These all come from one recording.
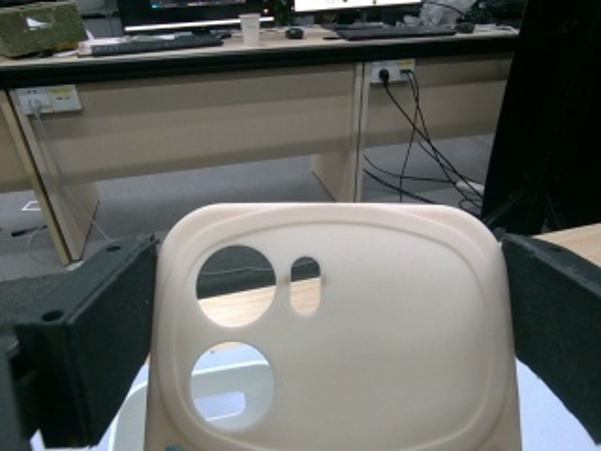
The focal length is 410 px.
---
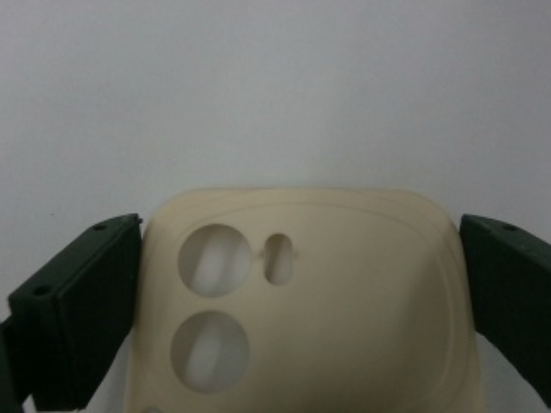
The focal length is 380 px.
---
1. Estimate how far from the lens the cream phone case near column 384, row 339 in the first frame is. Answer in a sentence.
I'd say 0.09 metres.
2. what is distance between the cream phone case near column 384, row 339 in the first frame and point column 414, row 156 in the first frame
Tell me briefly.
About 2.37 metres, straight-line.
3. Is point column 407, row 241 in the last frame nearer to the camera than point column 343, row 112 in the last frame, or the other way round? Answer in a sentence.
That would be point column 407, row 241 in the last frame.
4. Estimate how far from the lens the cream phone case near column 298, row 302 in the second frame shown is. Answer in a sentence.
That's 0.08 metres.
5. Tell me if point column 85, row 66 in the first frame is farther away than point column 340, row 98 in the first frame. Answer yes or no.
No.
